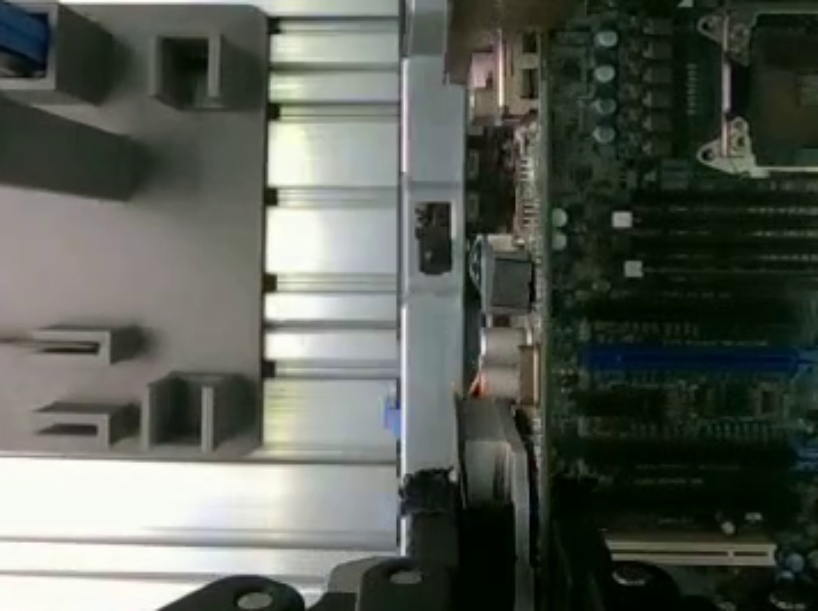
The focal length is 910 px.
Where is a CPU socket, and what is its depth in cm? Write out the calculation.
Pixel: (814, 74)
Opposite edges: (809, 3), (809, 172)
Span in pixels = 172 - 3 = 169 px
Real span ≈ 7.3 cm
Depth = focal length × real span / span in pixels = 910 × 7.3 / 169 = 39.3 cm
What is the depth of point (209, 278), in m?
0.412
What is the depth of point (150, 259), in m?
0.414
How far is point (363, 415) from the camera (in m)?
0.411
